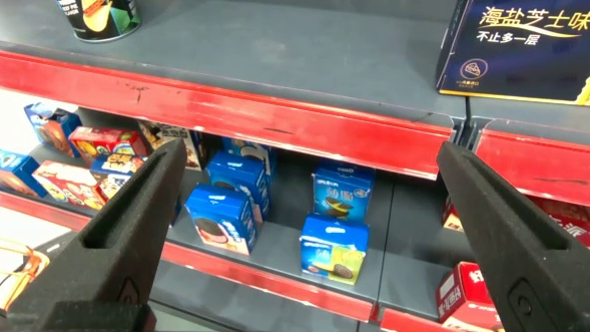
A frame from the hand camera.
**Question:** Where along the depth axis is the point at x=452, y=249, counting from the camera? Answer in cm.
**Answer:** 59.0

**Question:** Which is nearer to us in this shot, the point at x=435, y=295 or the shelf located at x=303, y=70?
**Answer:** shelf located at x=303, y=70

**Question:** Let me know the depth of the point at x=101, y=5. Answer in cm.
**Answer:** 30.5

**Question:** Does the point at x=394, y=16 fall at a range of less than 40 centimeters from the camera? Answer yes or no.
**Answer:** yes

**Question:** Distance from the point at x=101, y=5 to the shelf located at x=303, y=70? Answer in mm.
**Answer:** 208

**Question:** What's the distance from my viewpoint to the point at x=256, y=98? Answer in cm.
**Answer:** 25.0

